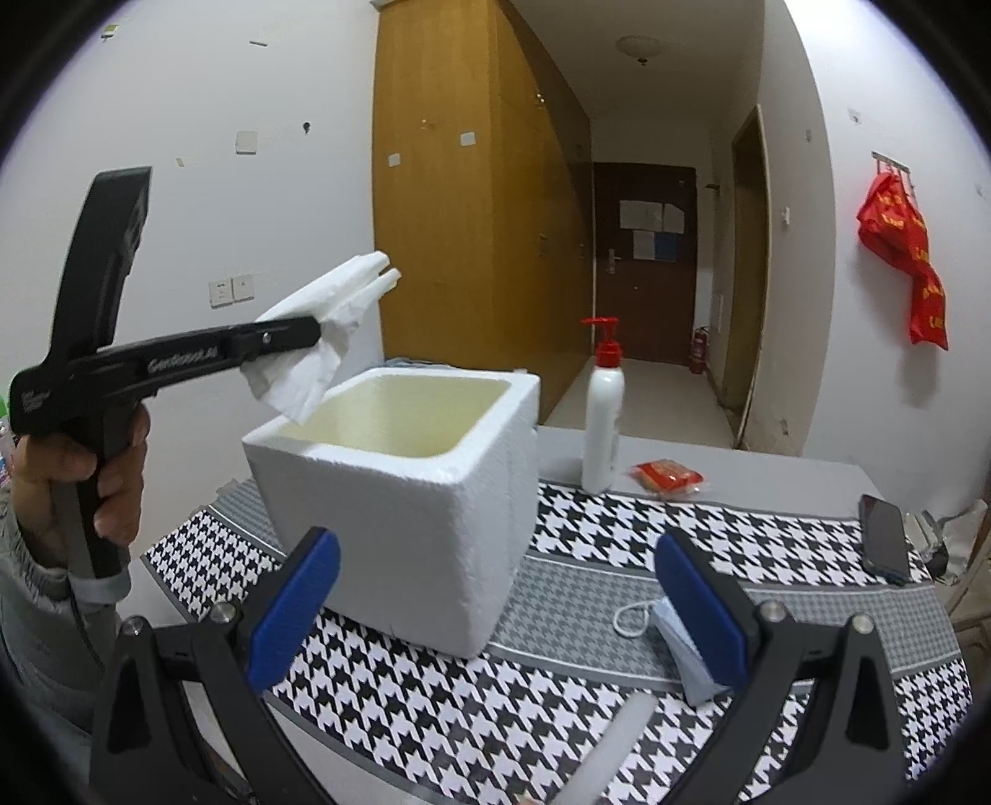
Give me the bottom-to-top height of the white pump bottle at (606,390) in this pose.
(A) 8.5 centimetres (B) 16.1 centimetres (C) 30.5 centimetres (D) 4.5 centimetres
B
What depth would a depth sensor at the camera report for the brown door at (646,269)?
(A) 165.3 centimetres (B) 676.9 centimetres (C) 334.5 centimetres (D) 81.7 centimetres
C
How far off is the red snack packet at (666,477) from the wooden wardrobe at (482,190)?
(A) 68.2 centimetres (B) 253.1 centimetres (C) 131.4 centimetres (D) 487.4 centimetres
C
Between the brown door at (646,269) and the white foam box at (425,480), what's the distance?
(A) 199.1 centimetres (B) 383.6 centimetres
B
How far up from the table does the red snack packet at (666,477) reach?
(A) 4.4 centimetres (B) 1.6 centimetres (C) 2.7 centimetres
C
